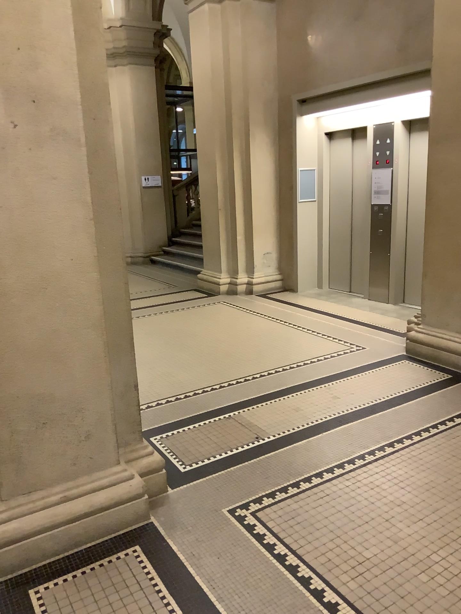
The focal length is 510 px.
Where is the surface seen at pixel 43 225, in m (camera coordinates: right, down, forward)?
(-0.77, -0.31, 2.10)

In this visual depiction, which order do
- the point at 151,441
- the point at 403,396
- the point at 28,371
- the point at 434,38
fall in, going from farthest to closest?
the point at 434,38 > the point at 403,396 > the point at 151,441 > the point at 28,371

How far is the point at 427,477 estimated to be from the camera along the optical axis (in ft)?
8.93

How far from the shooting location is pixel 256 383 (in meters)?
4.13

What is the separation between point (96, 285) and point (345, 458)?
175cm

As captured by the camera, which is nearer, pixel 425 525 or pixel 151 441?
pixel 425 525

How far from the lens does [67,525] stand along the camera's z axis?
2299 mm

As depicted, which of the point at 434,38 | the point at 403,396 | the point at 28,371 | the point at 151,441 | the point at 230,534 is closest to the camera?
the point at 28,371

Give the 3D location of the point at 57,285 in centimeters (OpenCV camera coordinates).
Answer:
(-73, -6, 218)

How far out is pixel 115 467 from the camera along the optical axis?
2.48m

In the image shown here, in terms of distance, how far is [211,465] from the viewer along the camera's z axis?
2.95 meters

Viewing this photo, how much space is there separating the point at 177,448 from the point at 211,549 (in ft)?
3.10

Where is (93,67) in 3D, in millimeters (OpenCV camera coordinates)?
(-603, -1037, 2268)

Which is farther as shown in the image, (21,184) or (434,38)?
(434,38)

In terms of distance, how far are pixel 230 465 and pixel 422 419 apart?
1.33 meters

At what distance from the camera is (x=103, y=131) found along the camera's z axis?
2.34 meters

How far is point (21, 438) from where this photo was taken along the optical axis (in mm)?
2215

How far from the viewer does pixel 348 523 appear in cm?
239

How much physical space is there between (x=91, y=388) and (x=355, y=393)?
7.17ft

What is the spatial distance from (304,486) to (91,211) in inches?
69.7

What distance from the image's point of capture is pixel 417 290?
4977 millimetres

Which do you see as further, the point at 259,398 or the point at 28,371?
the point at 259,398

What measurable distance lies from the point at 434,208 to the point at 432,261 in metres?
0.45
